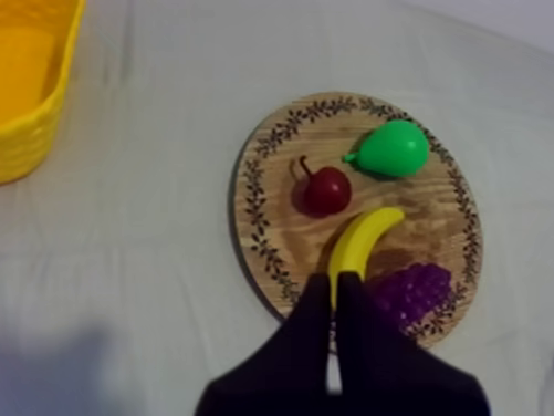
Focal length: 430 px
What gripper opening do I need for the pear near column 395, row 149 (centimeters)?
8.0 cm.

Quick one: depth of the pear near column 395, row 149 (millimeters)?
483 mm.

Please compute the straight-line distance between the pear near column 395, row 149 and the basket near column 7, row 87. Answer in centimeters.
45.1 cm.

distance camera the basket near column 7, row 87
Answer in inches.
14.1 in.

